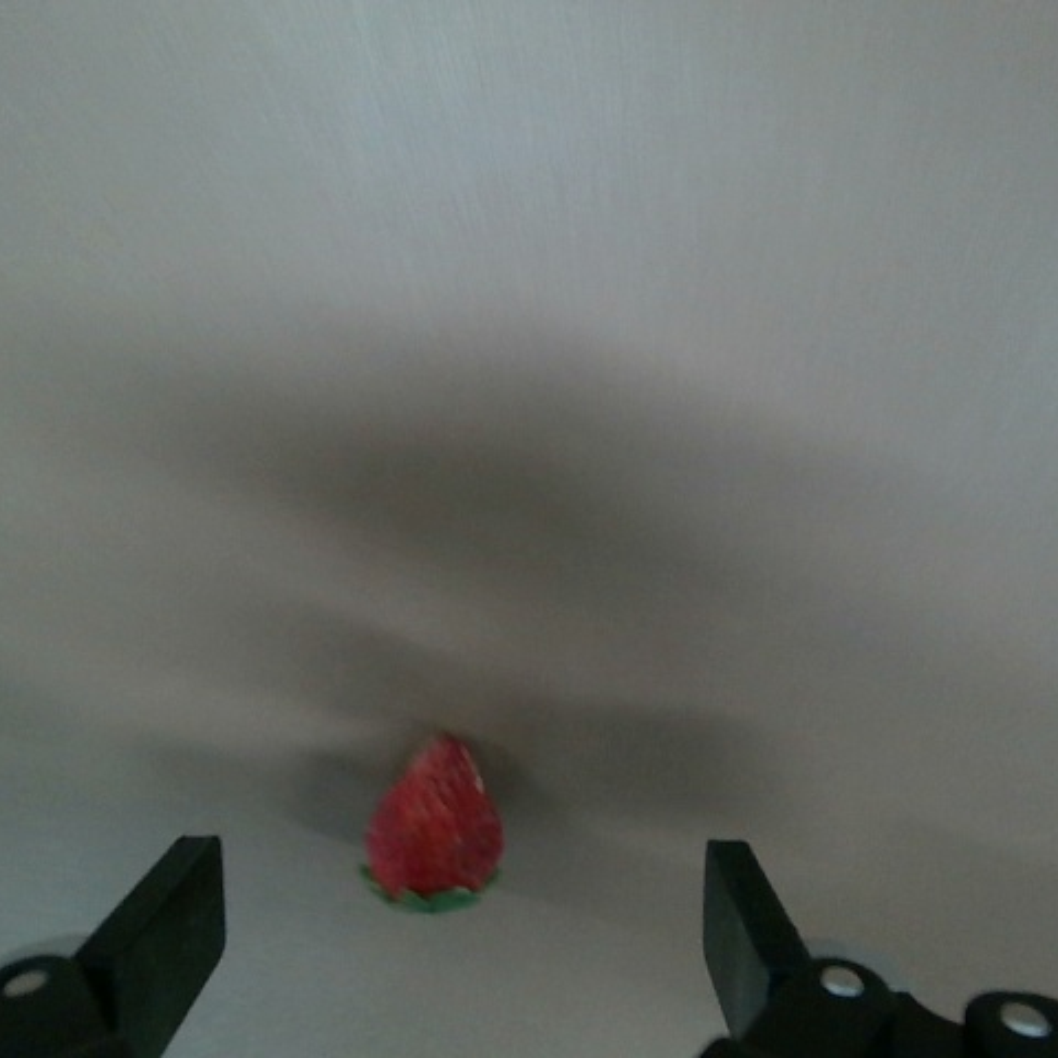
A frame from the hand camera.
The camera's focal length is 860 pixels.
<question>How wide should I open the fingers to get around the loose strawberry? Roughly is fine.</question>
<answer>3 centimetres</answer>
